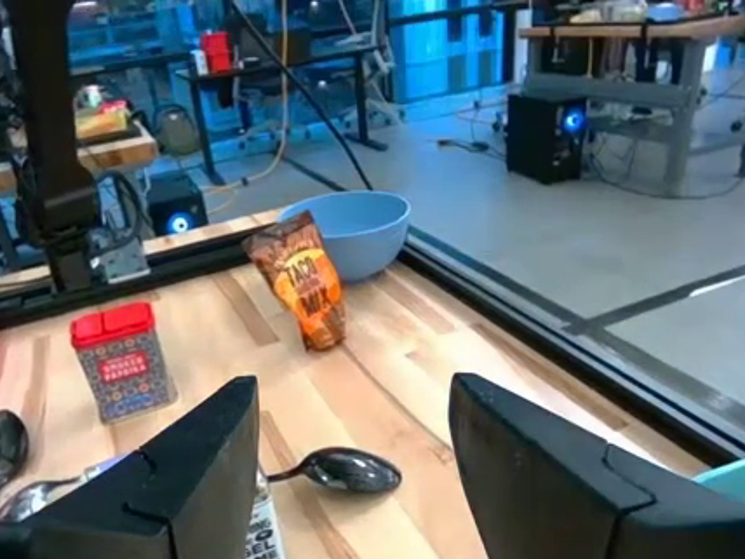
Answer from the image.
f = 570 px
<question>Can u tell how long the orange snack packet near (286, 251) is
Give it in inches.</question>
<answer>4.8</answer>
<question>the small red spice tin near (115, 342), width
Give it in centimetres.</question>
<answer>5.9</answer>
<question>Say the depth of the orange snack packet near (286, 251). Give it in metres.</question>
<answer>0.509</answer>
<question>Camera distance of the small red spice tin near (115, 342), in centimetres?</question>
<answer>44.5</answer>
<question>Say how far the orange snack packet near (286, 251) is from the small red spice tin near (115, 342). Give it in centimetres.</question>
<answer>16.5</answer>
